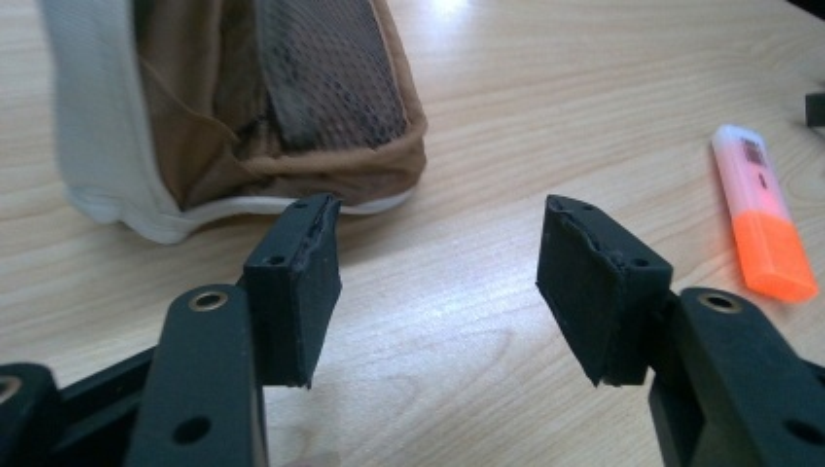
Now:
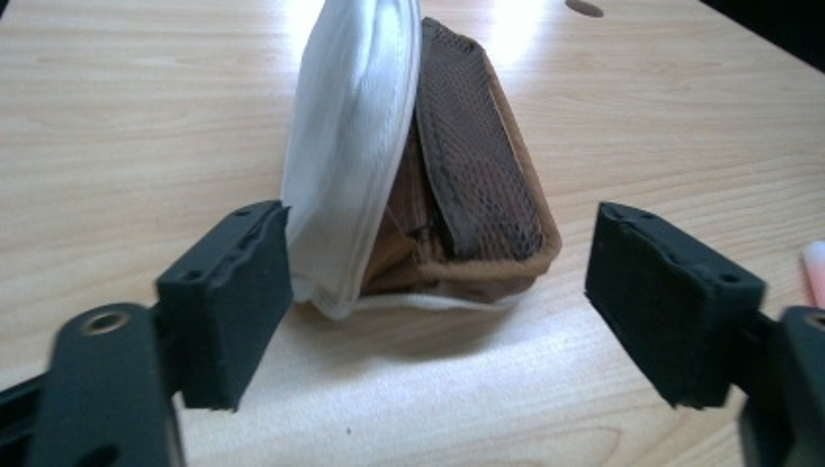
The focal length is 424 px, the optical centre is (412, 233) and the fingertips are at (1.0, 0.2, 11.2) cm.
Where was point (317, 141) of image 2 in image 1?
out of view
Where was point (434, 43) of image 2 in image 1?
out of view
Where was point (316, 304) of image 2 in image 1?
[130, 224]
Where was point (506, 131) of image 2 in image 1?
[378, 21]
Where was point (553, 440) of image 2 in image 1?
[439, 348]
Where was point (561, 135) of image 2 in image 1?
[462, 40]
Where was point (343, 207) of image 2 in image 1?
[80, 65]
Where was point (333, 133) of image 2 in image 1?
out of view
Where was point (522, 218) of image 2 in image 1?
[377, 101]
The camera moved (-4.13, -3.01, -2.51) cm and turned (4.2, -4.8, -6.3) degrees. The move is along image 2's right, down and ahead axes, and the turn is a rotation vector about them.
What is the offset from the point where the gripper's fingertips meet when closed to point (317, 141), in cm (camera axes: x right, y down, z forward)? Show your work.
In image 1: out of view, so can't triangulate
Depth by eye ≈ 13.6 cm
Right of the camera = (x - centre x) × depth / focal length = (317 - 412) × 13.6 / 424 = -3.0 cm
Down from the camera = (y - centre y) × depth / focal length = (141 - 233) × 13.6 / 424 = -3.0 cm
From the fingertips = (right, down, depth) - fingertips = (-3.0, -3.0, 13.6) - (1.0, 0.2, 11.2) = (-4.0, -3.2, 2.4) cm
Would closing now pinch that exact spot? no
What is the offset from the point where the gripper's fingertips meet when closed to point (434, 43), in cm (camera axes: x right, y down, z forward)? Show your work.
In image 1: out of view, so can't triangulate
Depth by eye ≈ 25.9 cm
Right of the camera = (x - centre x) × depth / focal length = (434 - 412) × 25.9 / 424 = 1.3 cm
Down from the camera = (y - centre y) × depth / focal length = (43 - 233) × 25.9 / 424 = -11.6 cm
From the fingertips = (right, down, depth) - fingertips = (1.3, -11.6, 25.9) - (1.0, 0.2, 11.2) = (0.3, -11.8, 14.7) cm
Would closing now pinch that exact spot? no
